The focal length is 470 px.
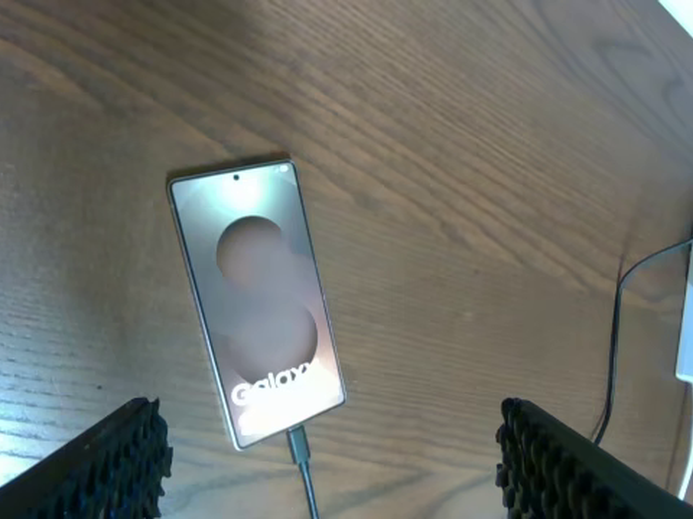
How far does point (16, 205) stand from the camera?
8.77 inches

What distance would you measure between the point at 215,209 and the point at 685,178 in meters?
0.583

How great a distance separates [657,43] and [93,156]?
0.606 metres

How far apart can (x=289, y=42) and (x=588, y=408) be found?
0.439 meters

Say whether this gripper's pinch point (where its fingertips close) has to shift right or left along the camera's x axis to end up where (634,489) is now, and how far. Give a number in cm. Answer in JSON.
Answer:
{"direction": "right", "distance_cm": 4.0}

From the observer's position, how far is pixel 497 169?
1.303 feet

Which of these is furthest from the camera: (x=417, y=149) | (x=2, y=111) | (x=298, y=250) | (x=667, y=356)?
(x=667, y=356)

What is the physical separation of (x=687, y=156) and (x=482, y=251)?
0.381 metres

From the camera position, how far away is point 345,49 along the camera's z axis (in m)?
0.319

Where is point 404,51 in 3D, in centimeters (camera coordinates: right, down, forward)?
(4.3, -15.4, 34.5)

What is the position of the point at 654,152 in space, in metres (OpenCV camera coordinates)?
(0.353, -0.123, 0.536)

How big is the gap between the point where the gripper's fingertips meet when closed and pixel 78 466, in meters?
0.047

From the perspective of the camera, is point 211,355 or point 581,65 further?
point 581,65

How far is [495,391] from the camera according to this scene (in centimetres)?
40.0

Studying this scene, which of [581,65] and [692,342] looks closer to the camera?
[581,65]

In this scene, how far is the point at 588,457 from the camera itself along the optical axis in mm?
71

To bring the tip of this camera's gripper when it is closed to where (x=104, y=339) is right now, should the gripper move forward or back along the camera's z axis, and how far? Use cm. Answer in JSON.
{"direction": "forward", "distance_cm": 14.8}

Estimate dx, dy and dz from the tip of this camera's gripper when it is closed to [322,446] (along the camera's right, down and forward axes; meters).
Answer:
(-0.014, 0.091, 0.217)

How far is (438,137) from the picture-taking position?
1.190 ft

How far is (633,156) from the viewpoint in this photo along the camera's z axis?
1.679ft

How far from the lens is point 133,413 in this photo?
0.086 m

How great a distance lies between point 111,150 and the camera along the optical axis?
0.244 m

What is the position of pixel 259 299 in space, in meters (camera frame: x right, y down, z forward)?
(-0.052, 0.024, 0.278)

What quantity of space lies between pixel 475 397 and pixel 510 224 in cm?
15.0

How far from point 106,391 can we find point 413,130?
26.4 cm

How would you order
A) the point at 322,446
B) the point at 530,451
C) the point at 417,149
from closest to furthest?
the point at 530,451 → the point at 322,446 → the point at 417,149

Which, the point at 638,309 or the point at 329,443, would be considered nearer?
the point at 329,443
